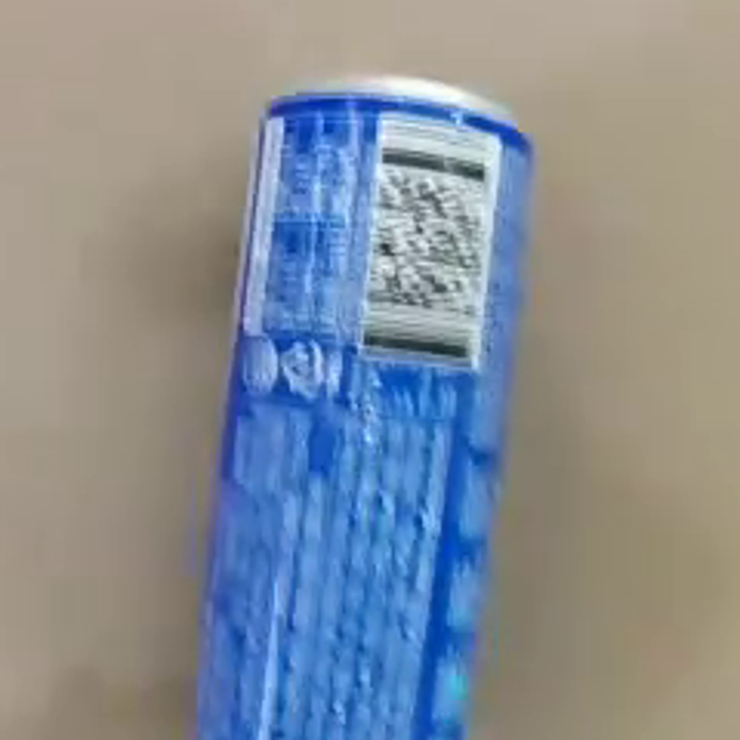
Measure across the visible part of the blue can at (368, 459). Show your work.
Physical size ≈ 4.9 cm
Opposite edges: (225, 443), (500, 475)
Apparent size = √((500 − 225)² + (475 − 443)²) = 277 px
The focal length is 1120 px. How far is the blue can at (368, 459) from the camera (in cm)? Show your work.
Distance = focal length × physical size ÷ apparent size = 1120 × 4.9 ÷ 277 = 19.8 cm
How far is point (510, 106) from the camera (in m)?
0.229
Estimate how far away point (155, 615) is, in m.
0.235
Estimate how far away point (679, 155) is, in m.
0.234
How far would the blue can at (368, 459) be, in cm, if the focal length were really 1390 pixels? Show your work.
Distance = focal length × physical size ÷ apparent size = 1390 × 4.9 ÷ 277 = 24.6 cm
